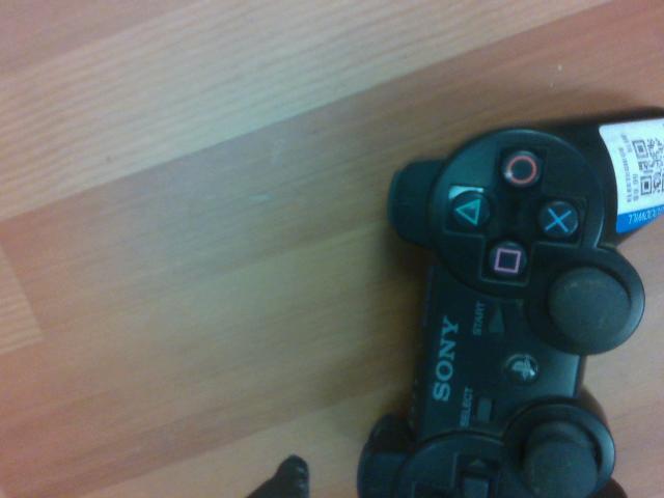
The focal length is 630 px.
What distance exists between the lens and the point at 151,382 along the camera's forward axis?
8.99 inches

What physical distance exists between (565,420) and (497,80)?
11.1cm

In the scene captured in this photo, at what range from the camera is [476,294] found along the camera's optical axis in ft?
0.58

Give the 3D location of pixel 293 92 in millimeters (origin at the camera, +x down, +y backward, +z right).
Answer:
(-51, -213, -14)

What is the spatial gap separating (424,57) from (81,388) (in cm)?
16.8

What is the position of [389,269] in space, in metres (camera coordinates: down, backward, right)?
(0.010, -0.222, 0.020)

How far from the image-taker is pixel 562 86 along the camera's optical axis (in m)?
0.21

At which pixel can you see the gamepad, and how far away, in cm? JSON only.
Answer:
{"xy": [508, 342], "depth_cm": 17.7}

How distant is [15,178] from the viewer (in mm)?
217

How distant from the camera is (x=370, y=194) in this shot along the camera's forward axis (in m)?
0.22

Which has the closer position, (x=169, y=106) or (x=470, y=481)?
(x=470, y=481)

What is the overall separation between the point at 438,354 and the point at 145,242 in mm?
108

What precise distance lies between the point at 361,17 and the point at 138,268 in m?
0.12

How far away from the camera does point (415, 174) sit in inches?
7.18

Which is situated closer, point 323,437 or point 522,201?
point 522,201

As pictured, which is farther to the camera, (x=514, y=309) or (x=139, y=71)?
(x=139, y=71)

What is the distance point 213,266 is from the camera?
0.22m

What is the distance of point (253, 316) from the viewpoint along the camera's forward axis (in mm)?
225
